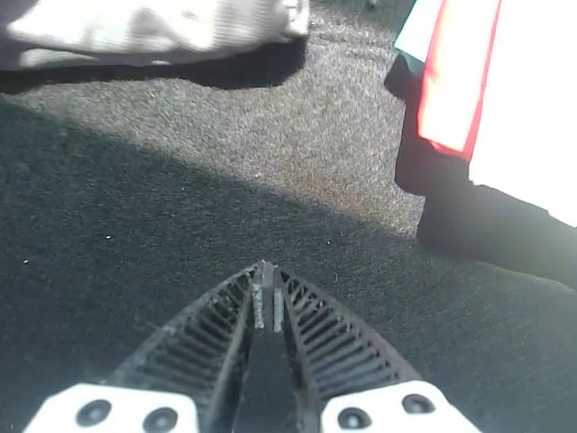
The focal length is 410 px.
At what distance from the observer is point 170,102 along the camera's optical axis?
0.201 metres

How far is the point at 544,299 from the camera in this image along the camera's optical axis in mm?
247

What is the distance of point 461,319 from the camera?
243mm

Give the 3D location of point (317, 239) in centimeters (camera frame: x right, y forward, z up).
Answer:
(1.8, 22.3, -1.5)

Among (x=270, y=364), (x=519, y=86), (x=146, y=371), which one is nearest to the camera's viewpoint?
(x=146, y=371)

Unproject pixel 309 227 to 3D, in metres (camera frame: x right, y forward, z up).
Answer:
(0.014, 0.221, -0.009)

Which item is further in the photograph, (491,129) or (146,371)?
(491,129)

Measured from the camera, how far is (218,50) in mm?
199

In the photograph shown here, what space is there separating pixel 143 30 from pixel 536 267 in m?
0.250

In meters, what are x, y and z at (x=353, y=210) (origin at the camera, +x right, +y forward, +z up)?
(0.038, 0.223, 0.000)

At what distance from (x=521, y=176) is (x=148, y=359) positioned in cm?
15.2

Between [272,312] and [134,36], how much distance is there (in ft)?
0.486

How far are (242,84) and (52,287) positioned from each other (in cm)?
14.1

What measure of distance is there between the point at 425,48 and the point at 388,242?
0.332ft

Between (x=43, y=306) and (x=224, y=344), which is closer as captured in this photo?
(x=224, y=344)

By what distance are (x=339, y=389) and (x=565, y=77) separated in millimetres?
155

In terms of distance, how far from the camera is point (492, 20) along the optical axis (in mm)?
160

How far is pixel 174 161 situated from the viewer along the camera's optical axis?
20.7cm

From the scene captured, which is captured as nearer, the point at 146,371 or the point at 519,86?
the point at 146,371

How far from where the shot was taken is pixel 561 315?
0.251m

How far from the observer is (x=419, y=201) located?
226 millimetres

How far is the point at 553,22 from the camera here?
0.157 metres

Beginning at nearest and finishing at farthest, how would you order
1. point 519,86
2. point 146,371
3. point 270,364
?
point 146,371 < point 519,86 < point 270,364
